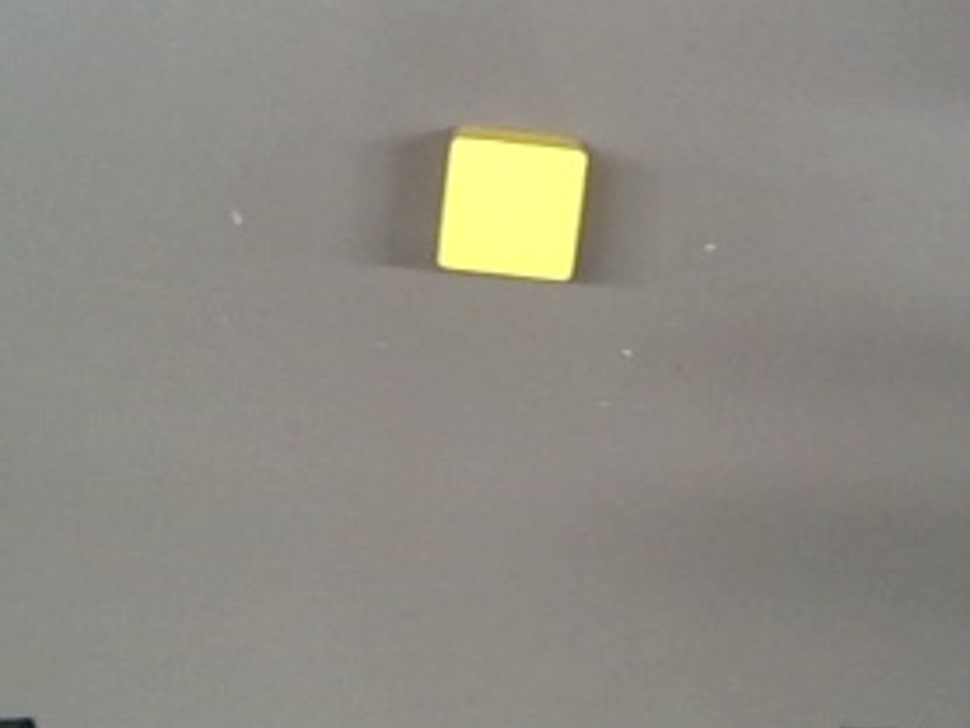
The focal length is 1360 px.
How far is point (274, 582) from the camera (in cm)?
57.9
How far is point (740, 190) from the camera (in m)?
0.551
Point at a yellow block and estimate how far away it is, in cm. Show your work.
Position in the image: (513, 204)
Edge pixels: (505, 276), (520, 133)
Span in pixels = √((520 - 505)² + (276 - 133)²) = 144 px
Physical span ≈ 5.3 cm
Depth = focal length × physical span / span in pixels = 1360 × 5.3 / 144 = 50.1 cm
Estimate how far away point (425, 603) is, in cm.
58.3
